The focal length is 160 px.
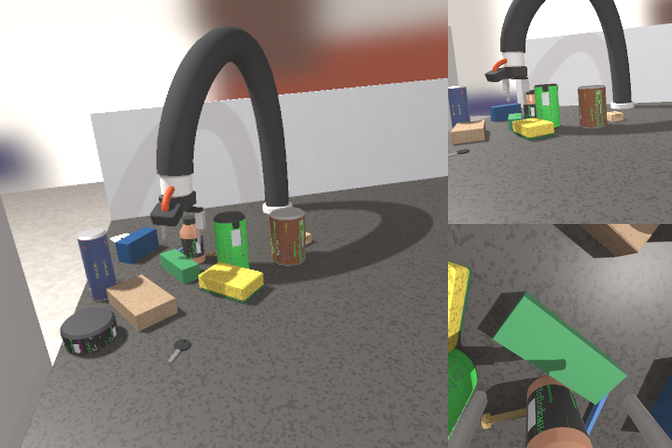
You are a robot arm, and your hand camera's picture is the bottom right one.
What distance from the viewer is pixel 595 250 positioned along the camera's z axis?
0.134 meters

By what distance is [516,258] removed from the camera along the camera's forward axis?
0.126 metres

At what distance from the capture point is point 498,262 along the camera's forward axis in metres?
0.124

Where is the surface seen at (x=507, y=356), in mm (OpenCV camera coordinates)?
(-52, 21, 155)

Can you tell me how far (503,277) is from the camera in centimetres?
12.9

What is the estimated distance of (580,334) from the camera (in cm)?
15.9

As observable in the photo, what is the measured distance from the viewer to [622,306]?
0.513 feet

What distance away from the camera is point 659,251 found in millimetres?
144

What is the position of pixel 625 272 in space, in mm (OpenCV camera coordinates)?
(55, -55, 145)

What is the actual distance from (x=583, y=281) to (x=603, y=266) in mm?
20

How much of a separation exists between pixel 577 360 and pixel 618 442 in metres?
0.170

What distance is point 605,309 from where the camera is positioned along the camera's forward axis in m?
0.154

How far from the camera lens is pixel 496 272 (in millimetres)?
127

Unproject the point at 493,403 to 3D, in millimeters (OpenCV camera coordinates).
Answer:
(-74, 74, 172)

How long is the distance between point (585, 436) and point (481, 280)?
0.143 metres
